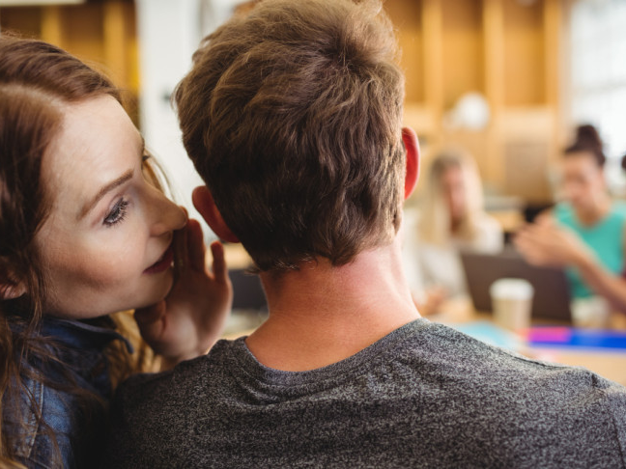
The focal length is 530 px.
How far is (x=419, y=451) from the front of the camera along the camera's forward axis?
61 centimetres

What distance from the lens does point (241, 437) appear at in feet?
2.21

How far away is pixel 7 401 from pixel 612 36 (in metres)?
7.62

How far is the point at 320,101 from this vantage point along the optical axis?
68cm

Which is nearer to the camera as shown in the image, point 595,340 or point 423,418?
point 423,418

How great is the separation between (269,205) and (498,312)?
170cm

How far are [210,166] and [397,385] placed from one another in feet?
1.29

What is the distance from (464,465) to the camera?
591 millimetres

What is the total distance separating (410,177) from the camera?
0.86 meters

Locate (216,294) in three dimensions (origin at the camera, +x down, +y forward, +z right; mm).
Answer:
(125, 1095, -199)

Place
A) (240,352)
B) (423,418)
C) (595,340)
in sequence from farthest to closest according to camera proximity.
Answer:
(595,340) > (240,352) > (423,418)

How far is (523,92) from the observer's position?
765 cm

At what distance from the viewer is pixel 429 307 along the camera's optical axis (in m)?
2.47

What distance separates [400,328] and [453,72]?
7667mm

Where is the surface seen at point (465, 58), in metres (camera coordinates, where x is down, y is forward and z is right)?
(-2.58, 7.68, 2.22)

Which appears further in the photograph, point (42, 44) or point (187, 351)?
point (187, 351)

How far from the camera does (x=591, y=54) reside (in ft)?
22.8

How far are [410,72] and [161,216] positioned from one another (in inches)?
289

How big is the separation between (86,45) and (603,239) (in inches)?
274

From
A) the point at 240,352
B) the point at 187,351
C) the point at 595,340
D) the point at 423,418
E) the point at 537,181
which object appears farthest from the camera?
the point at 537,181

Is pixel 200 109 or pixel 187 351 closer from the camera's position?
pixel 200 109

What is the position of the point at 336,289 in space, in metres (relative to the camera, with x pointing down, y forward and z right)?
(0.08, 0.75, 0.03)

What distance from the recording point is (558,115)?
7316mm
